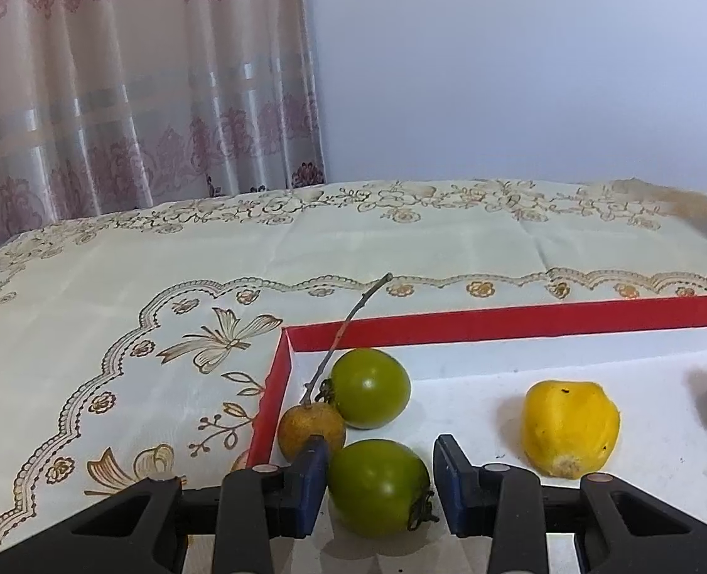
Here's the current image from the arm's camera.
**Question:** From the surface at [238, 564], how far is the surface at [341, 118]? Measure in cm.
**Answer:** The estimated distance from the surface at [341, 118] to the surface at [238, 564] is 124.9cm.

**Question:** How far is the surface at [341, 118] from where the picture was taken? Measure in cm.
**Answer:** The depth at the surface at [341, 118] is 120.7cm.

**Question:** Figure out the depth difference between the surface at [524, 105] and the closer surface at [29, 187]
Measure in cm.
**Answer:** Along the optical axis, the surface at [524, 105] lies beyond the surface at [29, 187] by 31.9cm.

